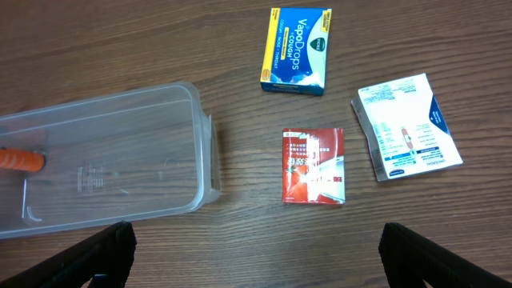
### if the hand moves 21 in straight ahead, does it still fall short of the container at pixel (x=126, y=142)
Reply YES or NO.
NO

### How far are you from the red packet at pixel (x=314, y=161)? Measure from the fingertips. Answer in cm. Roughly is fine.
22 cm

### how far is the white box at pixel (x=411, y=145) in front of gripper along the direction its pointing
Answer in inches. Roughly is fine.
7 in

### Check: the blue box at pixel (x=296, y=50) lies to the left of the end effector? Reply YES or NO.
NO

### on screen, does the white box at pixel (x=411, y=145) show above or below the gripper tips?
above

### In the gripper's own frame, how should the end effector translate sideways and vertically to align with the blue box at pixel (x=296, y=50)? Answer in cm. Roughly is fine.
right 5 cm and up 4 cm

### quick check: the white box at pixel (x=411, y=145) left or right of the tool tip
right

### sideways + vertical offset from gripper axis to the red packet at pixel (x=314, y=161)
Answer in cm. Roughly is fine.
right 7 cm and down 7 cm

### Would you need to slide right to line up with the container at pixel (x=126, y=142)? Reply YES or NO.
NO

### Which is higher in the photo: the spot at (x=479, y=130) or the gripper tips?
the spot at (x=479, y=130)

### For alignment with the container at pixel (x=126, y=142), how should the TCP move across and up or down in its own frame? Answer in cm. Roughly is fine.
left 18 cm and down 8 cm

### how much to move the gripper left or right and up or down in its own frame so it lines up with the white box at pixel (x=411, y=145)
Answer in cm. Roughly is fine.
right 17 cm and down 5 cm

